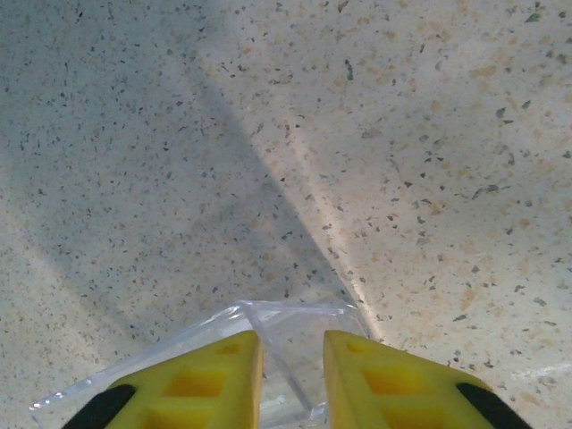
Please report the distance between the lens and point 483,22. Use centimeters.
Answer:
11.3 cm
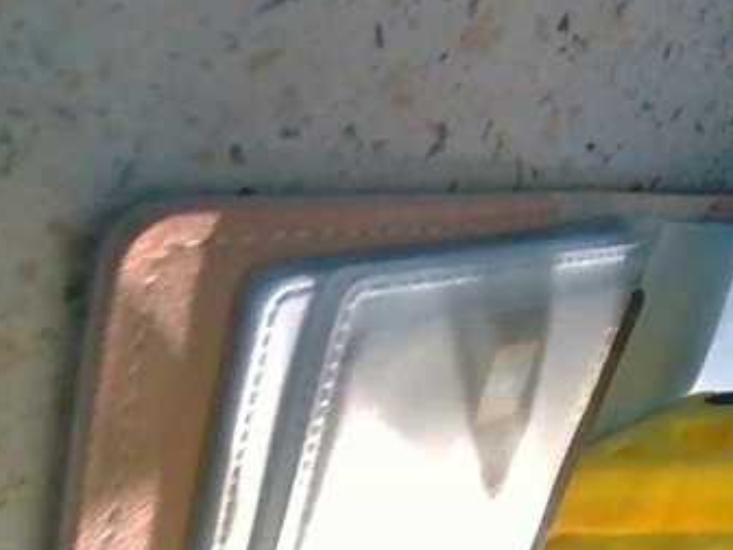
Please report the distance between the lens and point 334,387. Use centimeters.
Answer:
8.3 cm
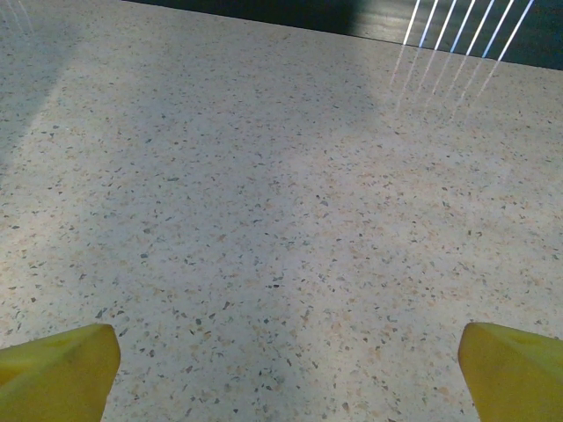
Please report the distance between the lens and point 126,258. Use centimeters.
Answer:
18.6 cm
